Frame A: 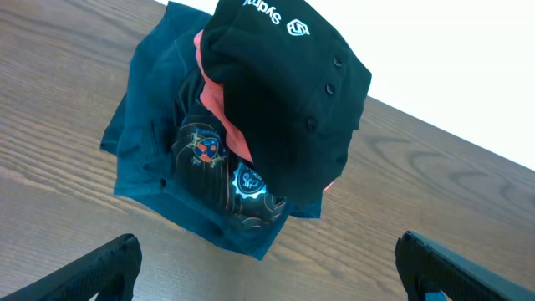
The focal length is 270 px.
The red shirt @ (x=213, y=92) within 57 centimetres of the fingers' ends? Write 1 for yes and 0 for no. 1
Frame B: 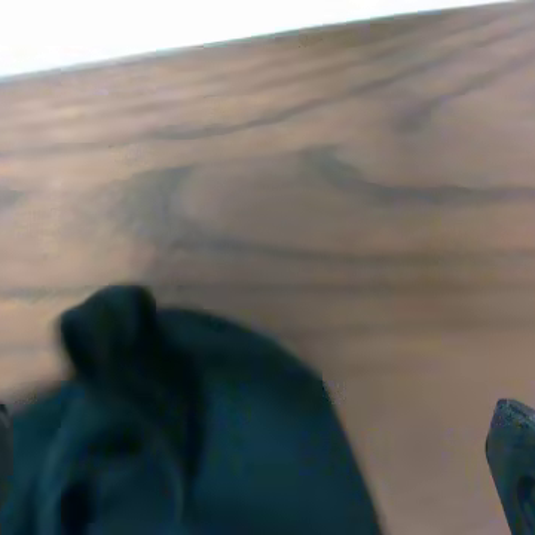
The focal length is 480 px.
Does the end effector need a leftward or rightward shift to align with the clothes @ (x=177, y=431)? left
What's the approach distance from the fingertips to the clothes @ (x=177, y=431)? about 6.1 centimetres
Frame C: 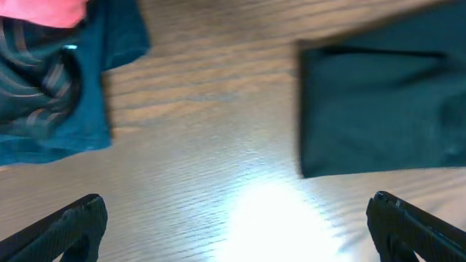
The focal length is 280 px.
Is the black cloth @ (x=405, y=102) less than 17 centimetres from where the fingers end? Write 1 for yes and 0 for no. 0
